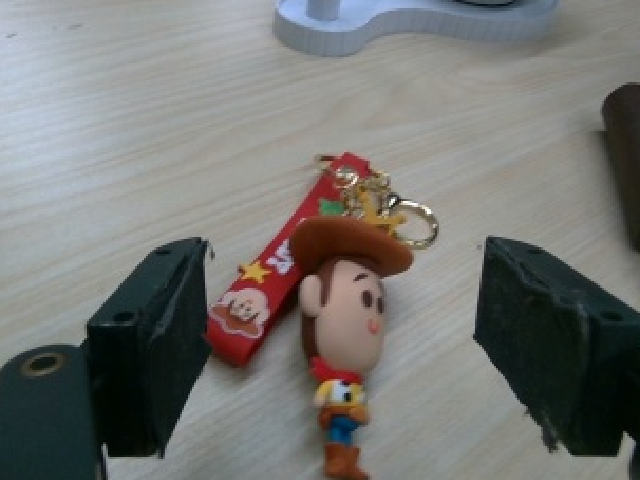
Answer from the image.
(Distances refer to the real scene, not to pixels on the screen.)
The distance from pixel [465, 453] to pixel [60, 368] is 109 mm.
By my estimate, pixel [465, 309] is 162 mm from the camera.
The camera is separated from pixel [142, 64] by 234 mm.
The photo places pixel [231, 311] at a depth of 131 mm.
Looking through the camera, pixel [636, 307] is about 174 mm away.
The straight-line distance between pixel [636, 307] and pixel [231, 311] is 151 mm.
